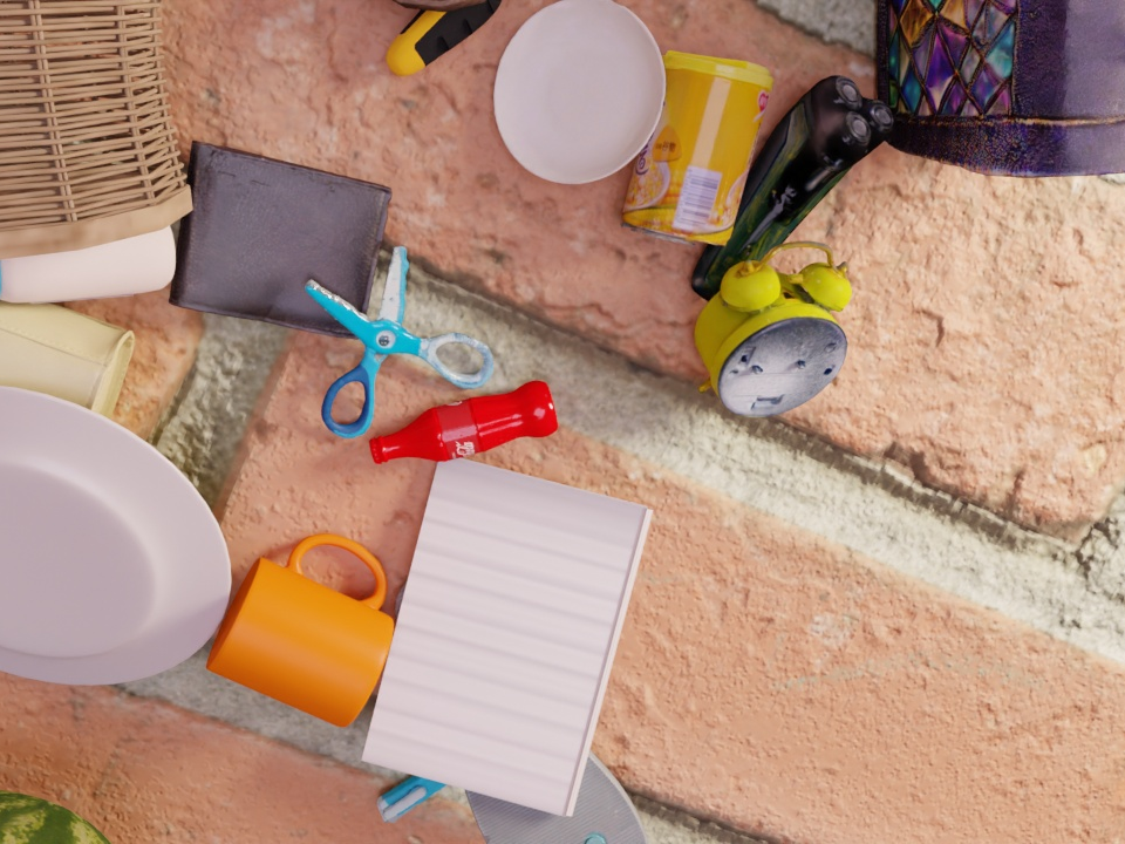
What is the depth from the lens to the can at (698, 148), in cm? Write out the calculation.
Edge pixels: (720, 57), (669, 238)
Physical size across the line of sight ~ 11.1 cm
Apparent size = sqrt((720 - 669)**2 + (238 - 57)**2) = 188 px
Focal length ~ 1080 px
Depth = focal length * physical size / apparent size = 1080 * 11.1 / 188 = 63.8 cm
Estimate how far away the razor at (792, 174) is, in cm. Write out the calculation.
Edge pixels: (880, 101), (693, 290)
Physical size across the line of sight ~ 16.1 cm
Apparent size = sqrt((880 - 693)**2 + (290 - 101)**2) = 266 px
Depth = focal length * physical size / apparent size = 1080 * 16.1 / 266 = 65.4 cm
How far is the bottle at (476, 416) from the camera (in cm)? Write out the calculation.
Edge pixels: (370, 452), (553, 403)
Physical size across the line of sight ~ 12.1 cm
Apparent size = sqrt((553 - 370)**2 + (452 - 403)**2) = 189 px
Depth = focal length * physical size / apparent size = 1080 * 12.1 / 189 = 69.1 cm
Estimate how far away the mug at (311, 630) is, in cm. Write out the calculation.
Edge pixels: (353, 540), (282, 703)
Physical size across the line of sight ~ 11.5 cm
Apparent size = sqrt((353 - 282)**2 + (703 - 540)**2) = 178 px
Depth = focal length * physical size / apparent size = 1080 * 11.5 / 178 = 69.8 cm
